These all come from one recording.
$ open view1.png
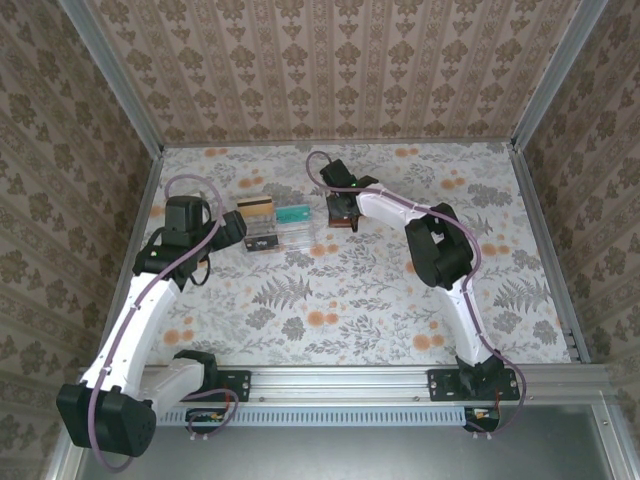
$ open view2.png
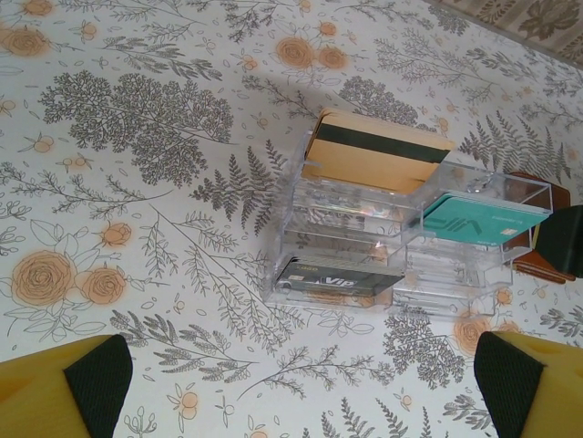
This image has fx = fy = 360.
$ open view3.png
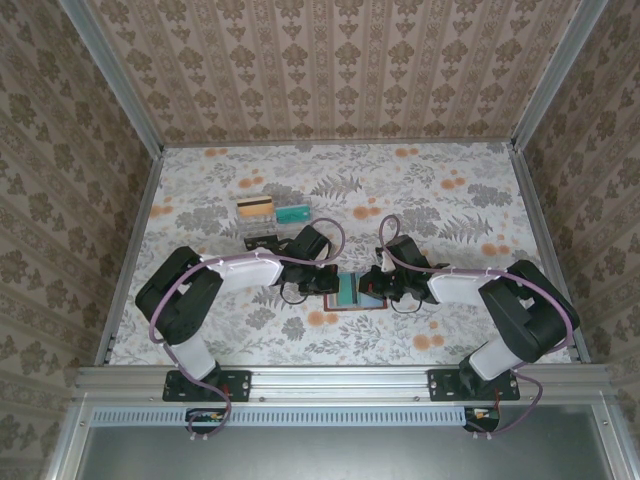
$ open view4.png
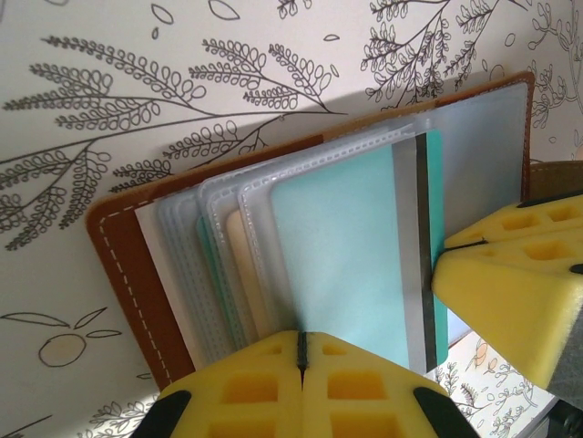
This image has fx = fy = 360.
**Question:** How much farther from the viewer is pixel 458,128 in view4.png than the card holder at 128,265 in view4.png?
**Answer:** Pixel 458,128 in view4.png sits 0.035 m further back.

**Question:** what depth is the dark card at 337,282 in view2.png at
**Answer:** 0.276 m or so.

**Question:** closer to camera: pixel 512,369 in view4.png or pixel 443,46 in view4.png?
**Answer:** Closer: pixel 443,46 in view4.png

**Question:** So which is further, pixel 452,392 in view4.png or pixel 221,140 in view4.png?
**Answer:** Farther: pixel 452,392 in view4.png

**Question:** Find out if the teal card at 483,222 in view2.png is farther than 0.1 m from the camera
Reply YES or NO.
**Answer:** YES

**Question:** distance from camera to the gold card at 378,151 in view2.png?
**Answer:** I'd estimate 0.232 m.

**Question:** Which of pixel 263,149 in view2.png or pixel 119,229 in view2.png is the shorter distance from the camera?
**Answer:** It looks like pixel 119,229 in view2.png is nearer.

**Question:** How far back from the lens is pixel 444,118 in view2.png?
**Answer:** Somewhere near 0.397 m.

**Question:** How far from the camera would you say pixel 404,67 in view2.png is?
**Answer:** Close to 0.405 m.

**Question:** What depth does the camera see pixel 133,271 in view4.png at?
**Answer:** 0.076 m from the camera.

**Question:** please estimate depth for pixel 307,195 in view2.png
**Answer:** Depth: 0.253 m.

